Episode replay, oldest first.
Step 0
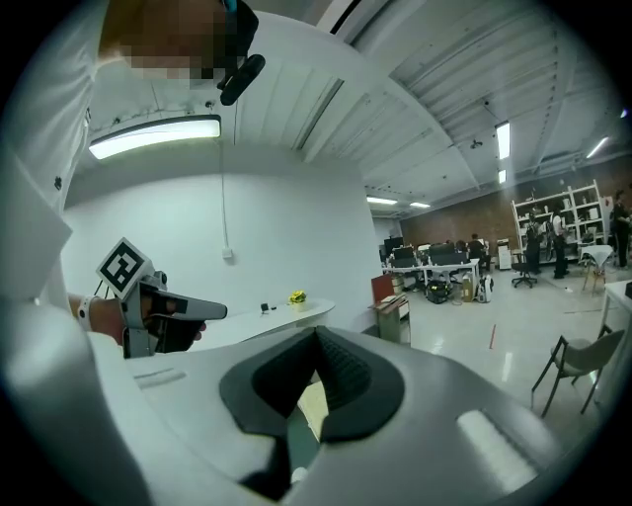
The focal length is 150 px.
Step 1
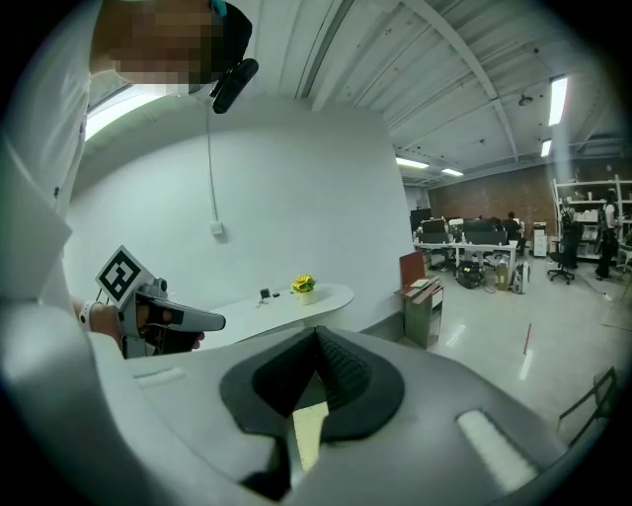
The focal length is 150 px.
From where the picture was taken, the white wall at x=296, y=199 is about 1.2 meters away.
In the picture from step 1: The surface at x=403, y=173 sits 3.6 meters from the camera.
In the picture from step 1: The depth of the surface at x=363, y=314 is 1.4 meters.
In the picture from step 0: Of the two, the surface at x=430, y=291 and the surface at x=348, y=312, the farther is the surface at x=430, y=291.
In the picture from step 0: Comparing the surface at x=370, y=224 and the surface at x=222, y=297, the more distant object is the surface at x=370, y=224.
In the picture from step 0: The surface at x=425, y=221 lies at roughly 4.9 meters from the camera.
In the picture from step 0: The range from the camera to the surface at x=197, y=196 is 1.2 meters.
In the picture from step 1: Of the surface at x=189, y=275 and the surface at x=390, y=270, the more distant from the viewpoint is the surface at x=390, y=270.
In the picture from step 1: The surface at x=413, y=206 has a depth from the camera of 4.6 meters.
